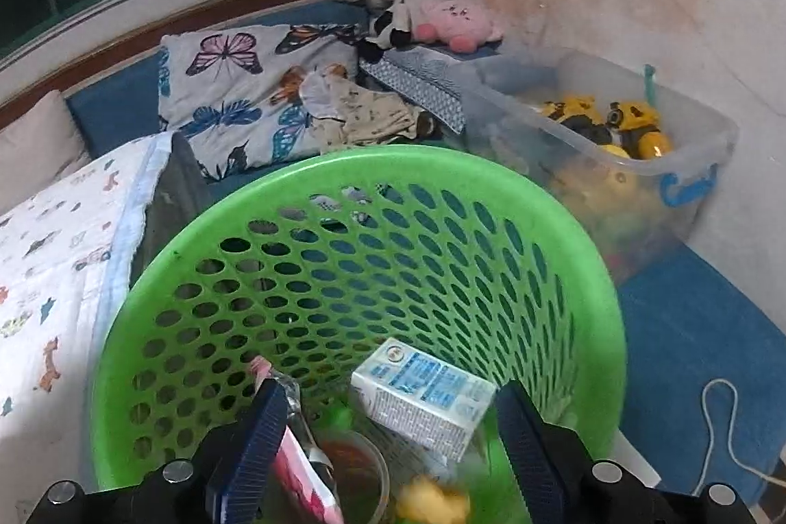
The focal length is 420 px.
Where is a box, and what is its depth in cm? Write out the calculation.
Pixel: (431, 402)
Edge pixels: (358, 367), (477, 424)
Size in pixels = √((477 - 358)² + (424 - 367)²) = 132 px
Actual size ≈ 10.4 cm
Distance from the camera = focal length · actual size / size in pixels = 420 · 10.4 / 132 = 33.1 cm
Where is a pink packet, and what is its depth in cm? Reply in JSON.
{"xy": [294, 470], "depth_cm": 22.7}
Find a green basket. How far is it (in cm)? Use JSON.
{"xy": [435, 247], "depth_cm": 28.9}
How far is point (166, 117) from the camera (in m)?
1.012
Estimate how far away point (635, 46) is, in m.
0.583
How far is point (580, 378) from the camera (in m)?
0.144
